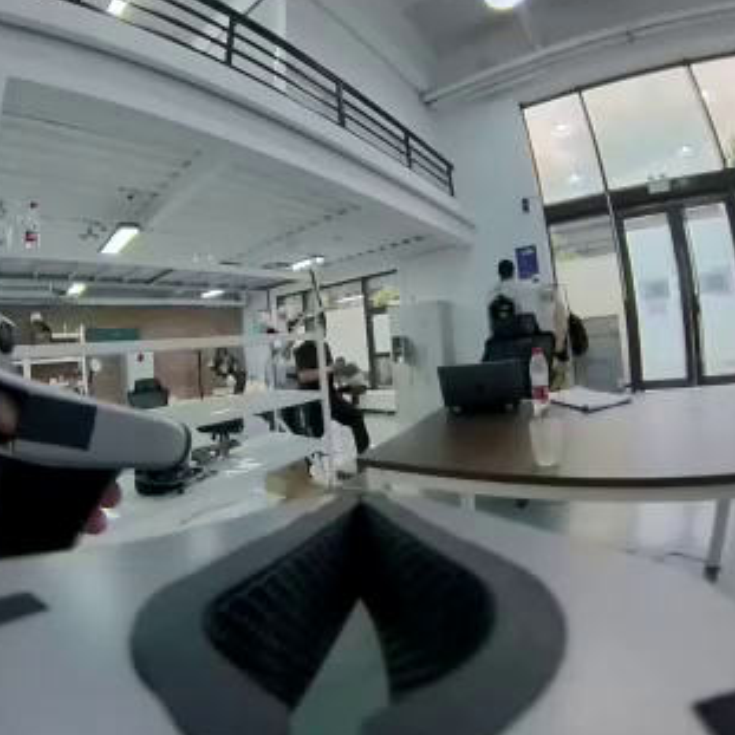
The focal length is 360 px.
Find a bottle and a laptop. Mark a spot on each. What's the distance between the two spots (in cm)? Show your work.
Bottle: at (537, 358), depth: about 126.1 cm
Laptop: at (490, 386), depth: about 128.2 cm
Difference across the image: about 20.8 cm
Depth difference = 128.2 - 126.1 = 2.1 cm
Straight-line distance = sqrt(difference across the image^2 + depth difference^2) = sqrt(20.8^2 + 2.1^2) = 20.9 cm
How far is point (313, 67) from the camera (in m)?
3.02
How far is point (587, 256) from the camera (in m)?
4.34
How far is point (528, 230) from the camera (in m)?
4.59
